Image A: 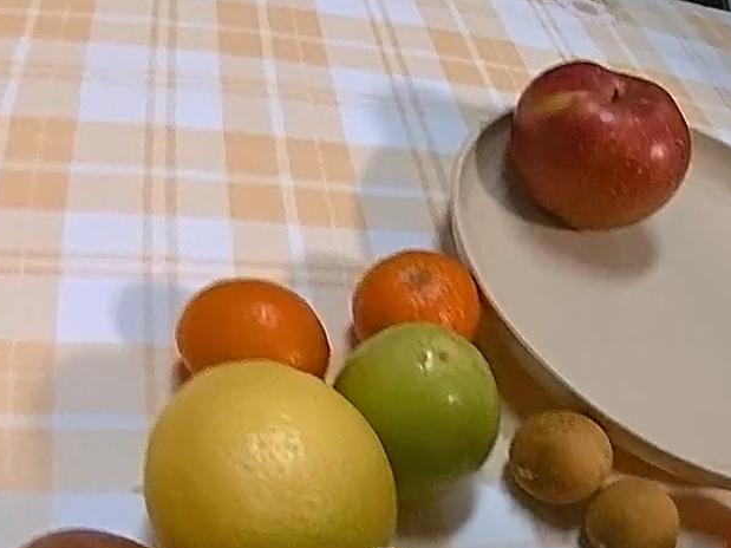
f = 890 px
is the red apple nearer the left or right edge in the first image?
right

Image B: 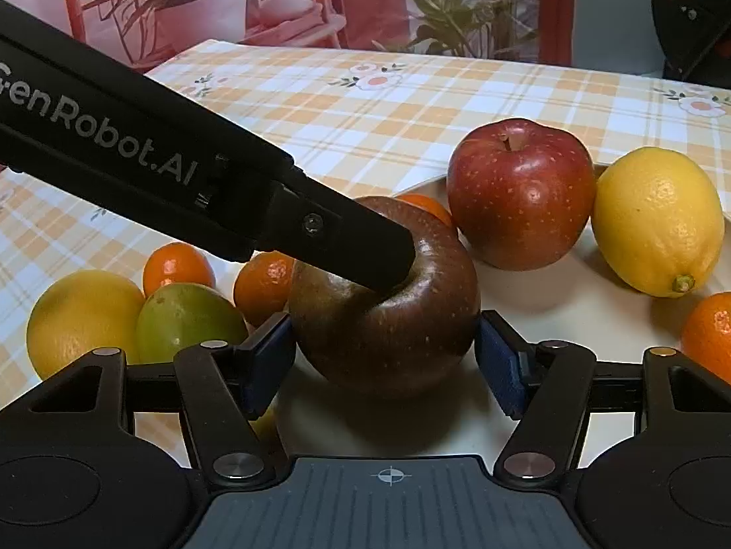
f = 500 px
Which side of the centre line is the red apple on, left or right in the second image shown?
right

